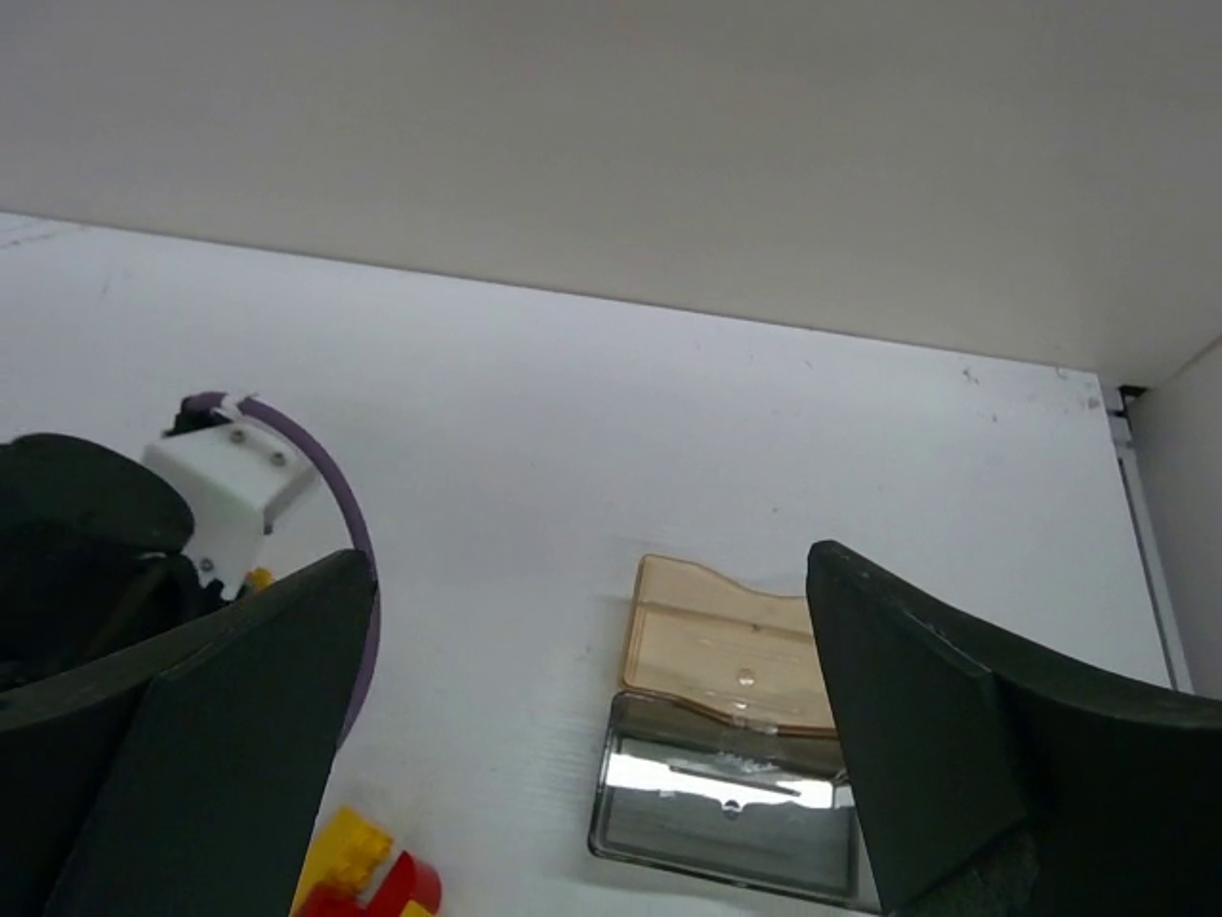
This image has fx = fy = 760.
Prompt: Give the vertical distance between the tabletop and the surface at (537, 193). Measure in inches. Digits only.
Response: 3.9

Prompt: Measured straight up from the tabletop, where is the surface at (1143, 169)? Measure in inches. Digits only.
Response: 7.4

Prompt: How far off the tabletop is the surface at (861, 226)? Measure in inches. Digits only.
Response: 4.4

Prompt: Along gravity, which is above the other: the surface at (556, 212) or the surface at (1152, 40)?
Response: surface at (1152, 40)

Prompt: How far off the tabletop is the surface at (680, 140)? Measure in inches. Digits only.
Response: 6.2

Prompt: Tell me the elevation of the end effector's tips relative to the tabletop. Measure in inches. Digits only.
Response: 13.0

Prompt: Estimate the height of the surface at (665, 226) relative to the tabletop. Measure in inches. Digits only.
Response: 3.3

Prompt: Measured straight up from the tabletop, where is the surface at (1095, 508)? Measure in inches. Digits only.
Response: 0.0

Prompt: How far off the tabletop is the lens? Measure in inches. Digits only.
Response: 18.4

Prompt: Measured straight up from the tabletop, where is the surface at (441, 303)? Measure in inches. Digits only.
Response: 0.0

